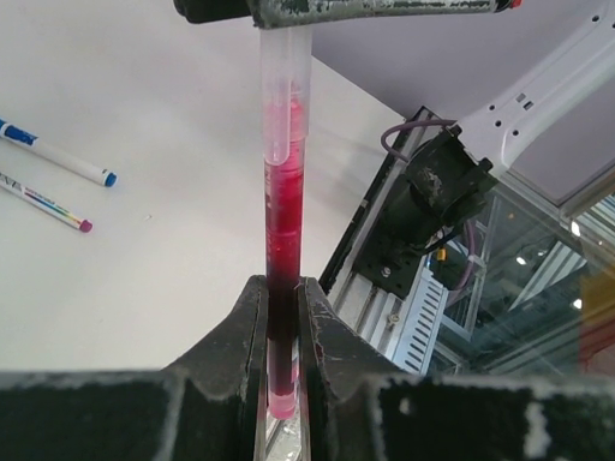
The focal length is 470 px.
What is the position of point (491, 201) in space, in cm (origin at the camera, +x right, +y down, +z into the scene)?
(29.3, -4.7, 75.4)

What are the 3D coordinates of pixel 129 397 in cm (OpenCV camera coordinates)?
(-1.3, 1.2, 3.4)

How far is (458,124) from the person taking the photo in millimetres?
477

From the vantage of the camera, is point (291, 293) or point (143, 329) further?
point (143, 329)

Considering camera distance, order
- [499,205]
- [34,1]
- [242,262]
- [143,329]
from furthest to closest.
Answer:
[499,205] → [34,1] → [242,262] → [143,329]

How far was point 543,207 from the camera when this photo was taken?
2.570 ft

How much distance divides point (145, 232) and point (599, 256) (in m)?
0.731

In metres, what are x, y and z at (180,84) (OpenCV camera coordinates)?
(-0.161, -0.185, 0.585)

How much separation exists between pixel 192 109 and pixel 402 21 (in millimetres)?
381

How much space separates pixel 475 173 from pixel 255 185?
0.778ft

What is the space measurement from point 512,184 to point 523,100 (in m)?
0.364

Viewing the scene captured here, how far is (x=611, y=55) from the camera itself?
1.333 feet

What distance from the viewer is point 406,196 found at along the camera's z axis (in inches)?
21.17

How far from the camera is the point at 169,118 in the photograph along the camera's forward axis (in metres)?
0.543

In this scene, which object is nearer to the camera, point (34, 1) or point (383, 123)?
point (34, 1)

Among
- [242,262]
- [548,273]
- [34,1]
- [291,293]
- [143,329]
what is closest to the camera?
[291,293]

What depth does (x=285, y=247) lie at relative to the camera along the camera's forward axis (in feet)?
0.408

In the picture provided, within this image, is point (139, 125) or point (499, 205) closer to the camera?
point (139, 125)

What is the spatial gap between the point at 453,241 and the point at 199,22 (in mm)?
590

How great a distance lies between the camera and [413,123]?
649 mm

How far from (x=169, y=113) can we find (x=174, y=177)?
0.099 metres

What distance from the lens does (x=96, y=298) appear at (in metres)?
0.385

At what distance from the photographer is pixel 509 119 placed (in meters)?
0.451
